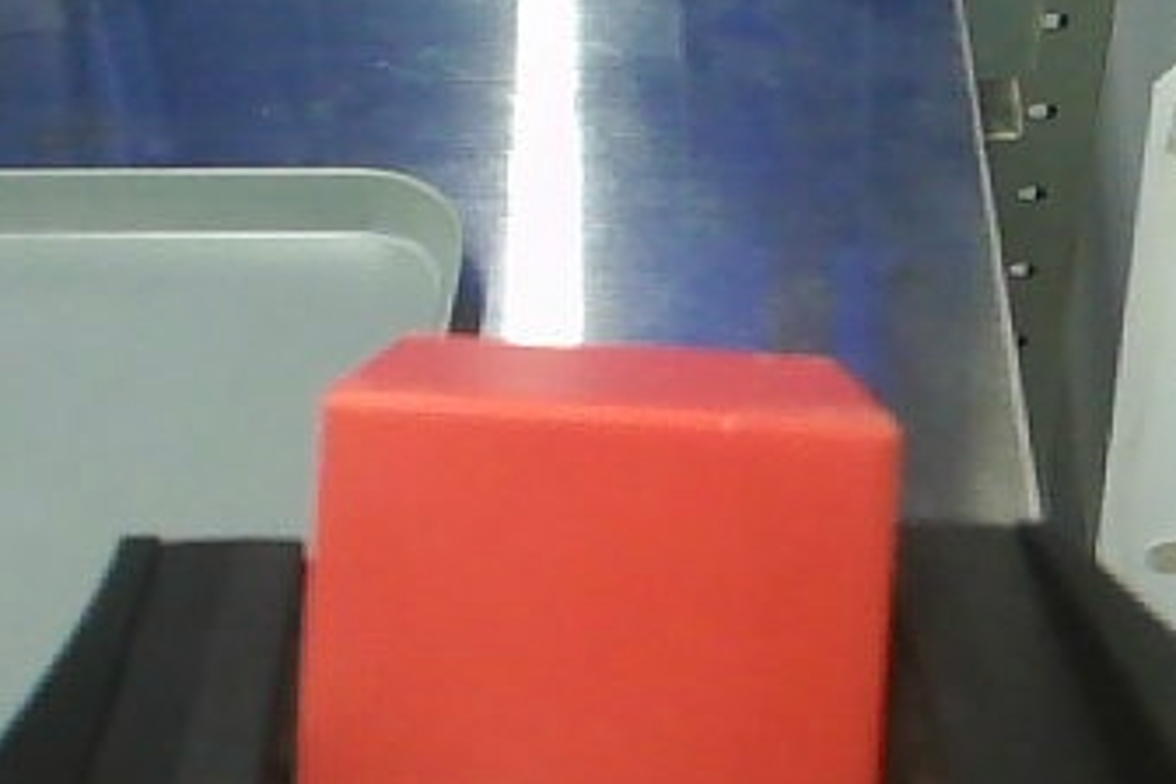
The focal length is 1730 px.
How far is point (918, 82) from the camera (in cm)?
51.6
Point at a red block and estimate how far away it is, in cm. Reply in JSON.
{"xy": [596, 603], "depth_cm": 9.9}
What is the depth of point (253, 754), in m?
0.092
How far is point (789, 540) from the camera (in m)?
0.098
